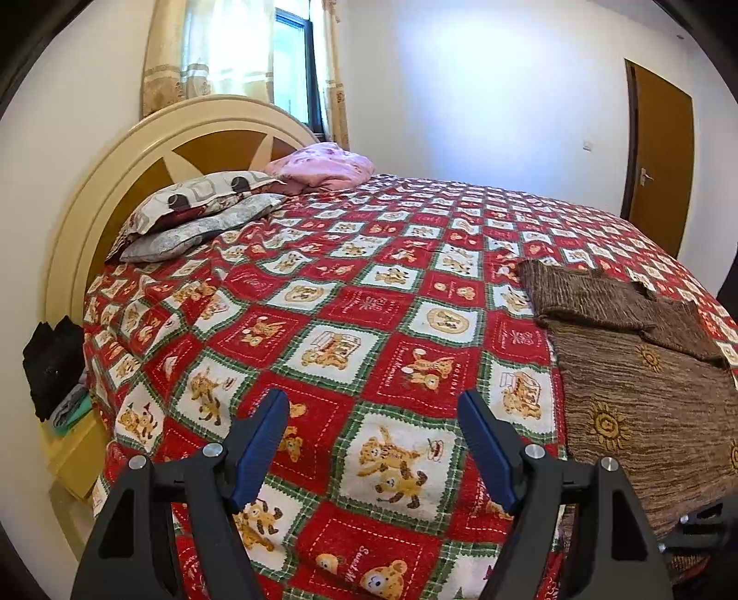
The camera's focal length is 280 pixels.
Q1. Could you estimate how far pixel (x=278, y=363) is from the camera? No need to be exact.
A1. 0.27 m.

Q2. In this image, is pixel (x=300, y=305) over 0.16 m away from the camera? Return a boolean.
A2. True

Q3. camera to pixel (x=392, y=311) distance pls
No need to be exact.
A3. 0.34 m.

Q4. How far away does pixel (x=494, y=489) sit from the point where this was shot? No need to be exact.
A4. 0.07 m.

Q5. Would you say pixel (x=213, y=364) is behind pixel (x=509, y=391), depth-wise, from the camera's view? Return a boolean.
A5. True

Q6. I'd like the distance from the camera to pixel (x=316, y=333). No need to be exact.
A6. 0.30 m.

